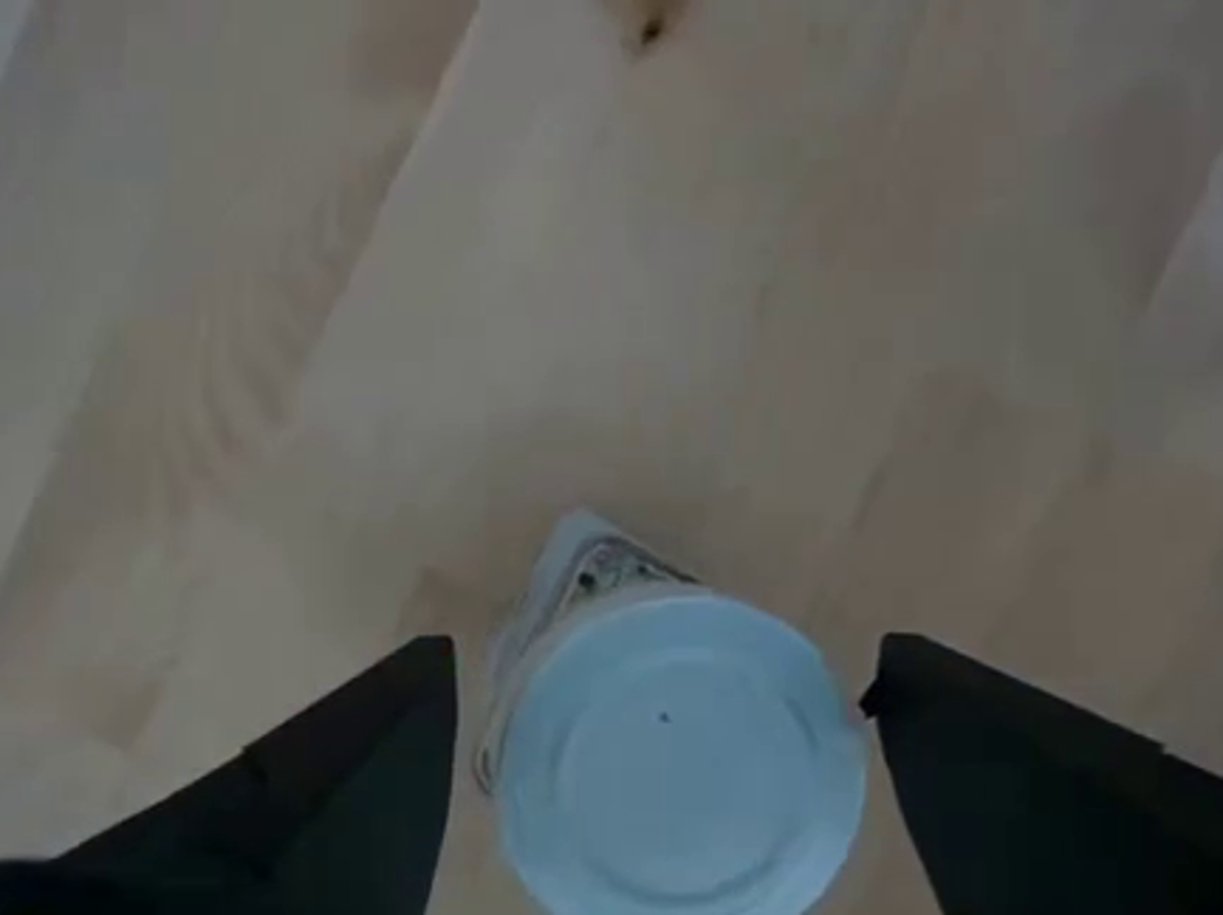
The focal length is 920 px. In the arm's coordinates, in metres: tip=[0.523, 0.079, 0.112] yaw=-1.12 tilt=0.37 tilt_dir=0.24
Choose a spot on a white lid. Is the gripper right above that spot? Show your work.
White lid: pixel (659, 769)
Where the gripper would land: (672, 666)
Error right in the image ≈ -0.003 m
Error up in the image ≈ -0.010 m
Image right, in the arm's axes = (cos(yaw), sin(yaw)) = (cos(-1.12), sin(-1.12)) = (0.436, -0.900)
Image up, in the arm's axes = (-sin(yaw), cos(yaw)) = (0.900, 0.436)
Move = error right × image right + error up × image up = -0.003 × (0.436, -0.900) + (-0.010) × (0.900, 0.436) = (-0.010, -0.002) m
New position = tip + move = (0.523, 0.079) + (-0.010, -0.002) = (0.513, 0.077) m
Distance to move = √((-0.010)² + (-0.002)²) = 0.010 m
Lined up (within 0.02 m)? 0.010 < 0.02, so yes
